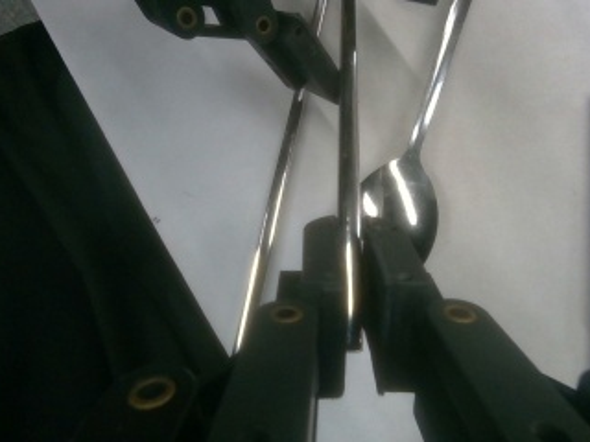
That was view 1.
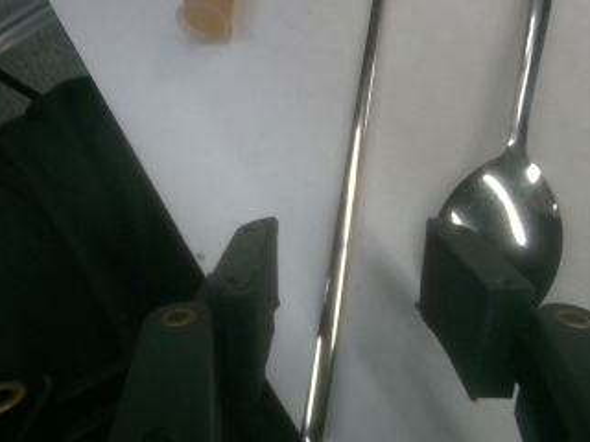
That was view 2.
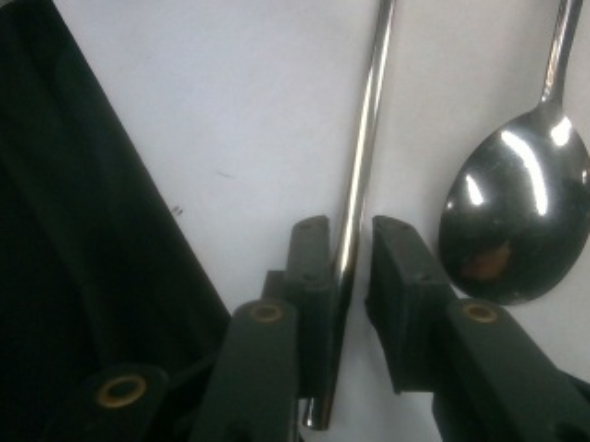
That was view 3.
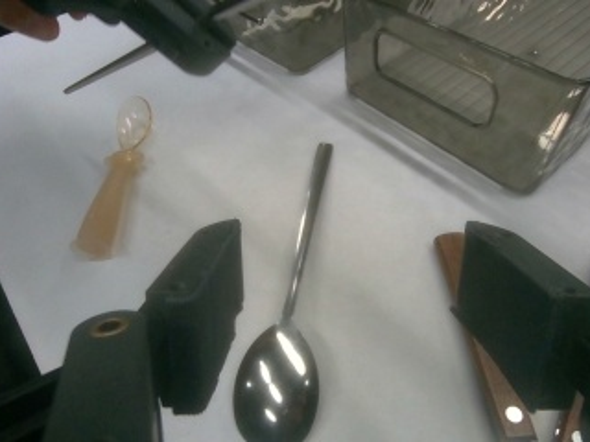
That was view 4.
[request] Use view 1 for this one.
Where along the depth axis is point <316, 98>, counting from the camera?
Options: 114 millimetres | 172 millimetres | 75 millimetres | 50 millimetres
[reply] 172 millimetres
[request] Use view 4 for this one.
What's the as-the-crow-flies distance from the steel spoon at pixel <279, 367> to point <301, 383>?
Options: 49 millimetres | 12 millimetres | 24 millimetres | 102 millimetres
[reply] 12 millimetres
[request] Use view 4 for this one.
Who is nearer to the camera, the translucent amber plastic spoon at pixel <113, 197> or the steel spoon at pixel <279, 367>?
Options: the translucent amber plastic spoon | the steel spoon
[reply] the steel spoon
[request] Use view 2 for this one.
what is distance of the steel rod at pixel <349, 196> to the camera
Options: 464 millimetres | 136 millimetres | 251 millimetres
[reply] 136 millimetres
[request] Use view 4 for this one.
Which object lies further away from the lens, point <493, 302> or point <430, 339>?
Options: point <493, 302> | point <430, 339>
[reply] point <430, 339>
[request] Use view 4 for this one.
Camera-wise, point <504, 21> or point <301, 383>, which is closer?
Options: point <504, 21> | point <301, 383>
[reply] point <301, 383>
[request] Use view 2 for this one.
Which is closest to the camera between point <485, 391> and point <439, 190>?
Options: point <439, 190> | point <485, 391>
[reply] point <485, 391>
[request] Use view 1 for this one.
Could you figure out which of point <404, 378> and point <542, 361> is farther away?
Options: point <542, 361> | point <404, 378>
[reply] point <542, 361>
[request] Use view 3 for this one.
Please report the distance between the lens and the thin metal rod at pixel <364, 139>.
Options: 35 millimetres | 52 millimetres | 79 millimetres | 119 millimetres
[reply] 119 millimetres
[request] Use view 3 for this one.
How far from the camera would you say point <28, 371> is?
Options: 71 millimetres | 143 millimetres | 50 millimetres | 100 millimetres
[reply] 143 millimetres
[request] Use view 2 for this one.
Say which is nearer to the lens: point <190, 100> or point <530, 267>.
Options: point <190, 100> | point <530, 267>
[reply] point <530, 267>
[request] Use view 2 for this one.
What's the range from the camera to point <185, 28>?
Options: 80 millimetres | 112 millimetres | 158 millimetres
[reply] 158 millimetres
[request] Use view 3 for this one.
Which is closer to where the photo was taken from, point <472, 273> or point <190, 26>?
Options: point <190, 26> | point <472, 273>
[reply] point <472, 273>
